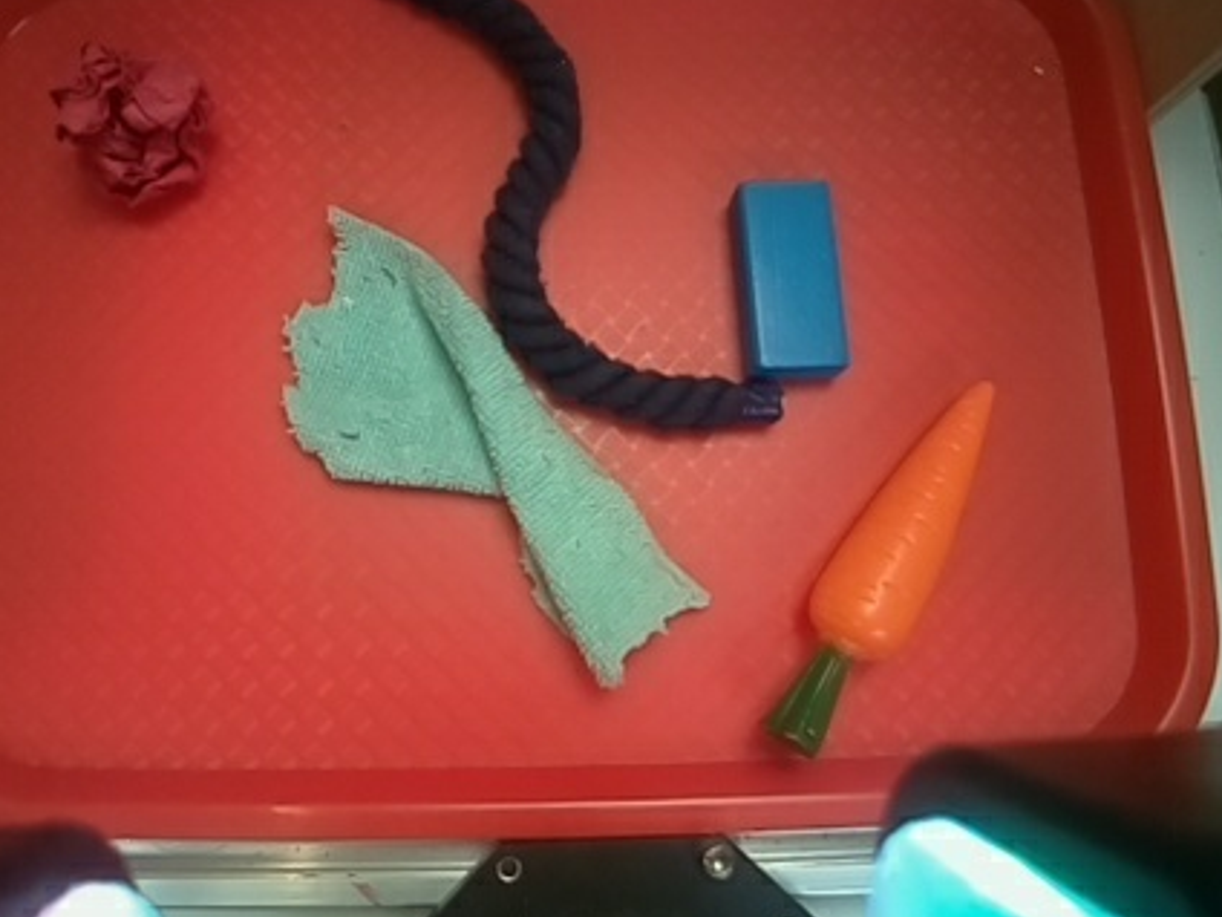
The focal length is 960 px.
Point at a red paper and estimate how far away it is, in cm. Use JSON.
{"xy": [136, 116], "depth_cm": 30.4}
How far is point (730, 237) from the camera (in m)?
0.322
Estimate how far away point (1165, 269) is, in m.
0.308
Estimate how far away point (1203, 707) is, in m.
0.293
